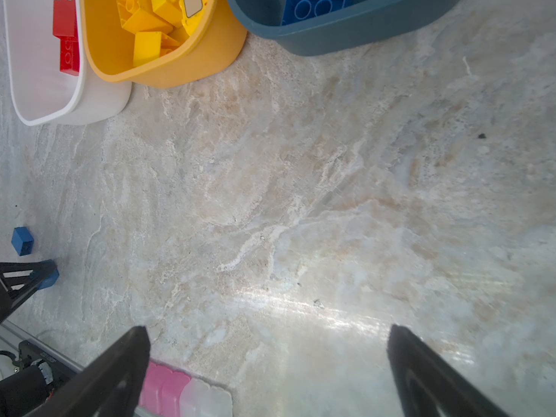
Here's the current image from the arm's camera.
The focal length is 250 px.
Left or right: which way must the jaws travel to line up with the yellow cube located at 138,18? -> Confirmed: left.
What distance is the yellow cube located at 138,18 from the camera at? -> Roughly 0.244 metres from the viewpoint.
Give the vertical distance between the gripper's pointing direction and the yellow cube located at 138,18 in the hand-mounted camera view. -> That's 0.120 metres up, gripper frame.
